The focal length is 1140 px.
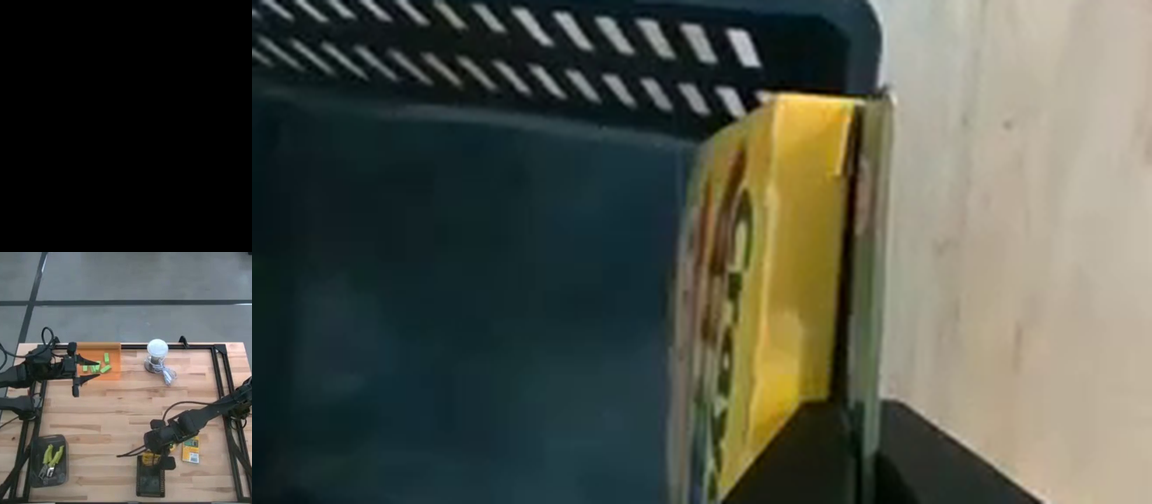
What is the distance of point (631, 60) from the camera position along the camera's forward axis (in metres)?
0.185

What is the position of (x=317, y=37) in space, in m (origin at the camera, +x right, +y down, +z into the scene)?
(-0.068, -0.038, 0.209)

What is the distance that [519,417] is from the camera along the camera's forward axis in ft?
0.721

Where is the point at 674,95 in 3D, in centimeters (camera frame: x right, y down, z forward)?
(-0.4, -2.7, 19.7)

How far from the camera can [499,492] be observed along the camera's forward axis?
0.219 m

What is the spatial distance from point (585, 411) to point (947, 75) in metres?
0.091

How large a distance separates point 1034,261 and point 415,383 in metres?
0.120

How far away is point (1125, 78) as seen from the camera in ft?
0.645

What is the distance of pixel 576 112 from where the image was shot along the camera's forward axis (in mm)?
217

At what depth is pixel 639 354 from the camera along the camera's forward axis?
0.702ft

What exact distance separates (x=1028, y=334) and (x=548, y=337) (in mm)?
89

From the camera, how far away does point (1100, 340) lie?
0.637 ft

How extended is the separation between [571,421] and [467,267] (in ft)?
0.121

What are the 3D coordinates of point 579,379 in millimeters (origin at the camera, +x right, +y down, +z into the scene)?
(-23, 24, 217)

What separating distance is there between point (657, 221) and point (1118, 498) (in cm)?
9.6

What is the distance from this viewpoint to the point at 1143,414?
19.1 cm

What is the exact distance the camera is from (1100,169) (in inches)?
7.74
